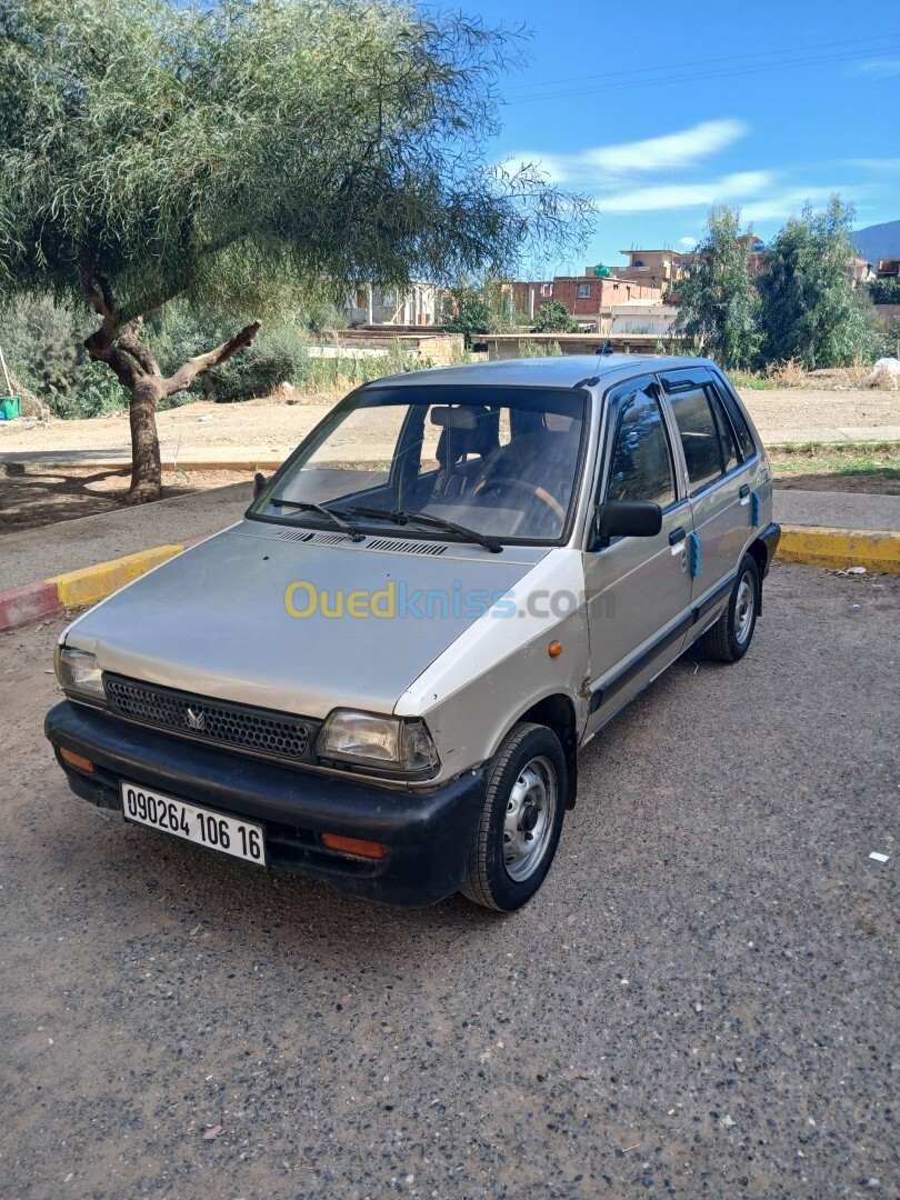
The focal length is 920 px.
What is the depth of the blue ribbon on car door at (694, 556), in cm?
432.0
